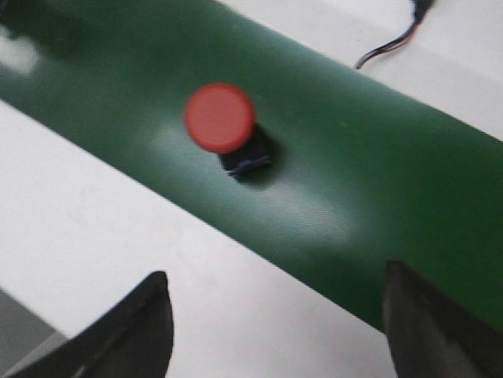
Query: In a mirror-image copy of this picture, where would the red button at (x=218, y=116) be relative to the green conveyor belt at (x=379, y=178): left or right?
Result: right
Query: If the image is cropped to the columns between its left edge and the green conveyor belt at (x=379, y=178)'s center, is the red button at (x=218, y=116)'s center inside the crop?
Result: yes
